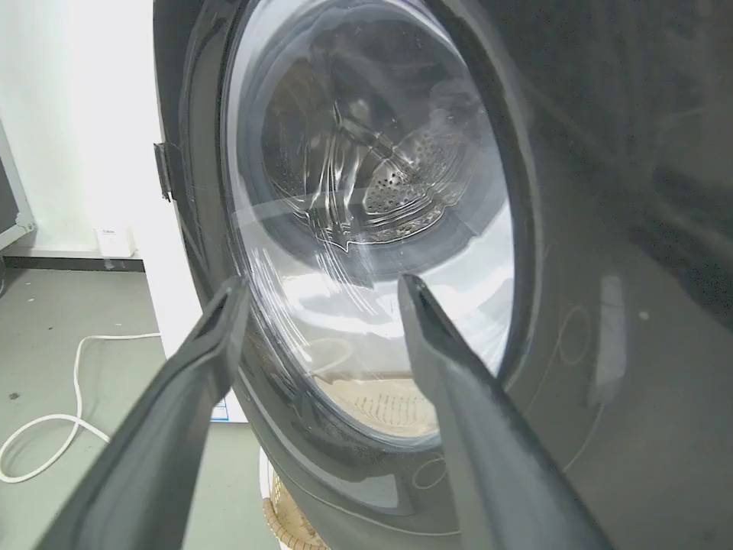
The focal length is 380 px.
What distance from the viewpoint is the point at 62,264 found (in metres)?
1.061

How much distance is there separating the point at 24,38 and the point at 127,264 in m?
0.618

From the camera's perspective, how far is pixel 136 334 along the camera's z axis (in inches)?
33.13

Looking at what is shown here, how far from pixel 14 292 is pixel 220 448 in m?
0.866

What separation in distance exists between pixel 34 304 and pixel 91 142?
46.4cm

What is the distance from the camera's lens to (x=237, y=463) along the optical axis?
0.595 m

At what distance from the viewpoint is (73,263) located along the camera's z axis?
3.493 feet

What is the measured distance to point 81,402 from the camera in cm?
66.7

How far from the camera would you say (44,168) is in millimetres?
911

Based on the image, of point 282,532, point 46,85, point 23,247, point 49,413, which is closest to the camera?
point 282,532

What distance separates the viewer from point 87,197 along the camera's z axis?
0.962m

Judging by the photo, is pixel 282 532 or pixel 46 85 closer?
pixel 282 532

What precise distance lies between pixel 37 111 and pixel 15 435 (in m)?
0.769

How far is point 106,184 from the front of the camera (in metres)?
0.949

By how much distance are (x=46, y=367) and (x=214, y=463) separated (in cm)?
47.6

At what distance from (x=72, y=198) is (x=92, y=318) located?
0.355m

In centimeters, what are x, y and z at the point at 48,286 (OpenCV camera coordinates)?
(-92.5, 3.6, 99.6)

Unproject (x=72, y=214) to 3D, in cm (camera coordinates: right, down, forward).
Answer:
(-84.3, -17.3, 98.5)

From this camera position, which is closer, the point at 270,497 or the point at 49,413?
the point at 270,497

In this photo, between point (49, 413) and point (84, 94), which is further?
point (84, 94)

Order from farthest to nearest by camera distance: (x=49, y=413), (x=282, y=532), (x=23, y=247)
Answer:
(x=23, y=247)
(x=49, y=413)
(x=282, y=532)

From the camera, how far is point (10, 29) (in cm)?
73.9

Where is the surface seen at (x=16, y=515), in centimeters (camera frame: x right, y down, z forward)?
(-51.5, 35.7, 49.1)
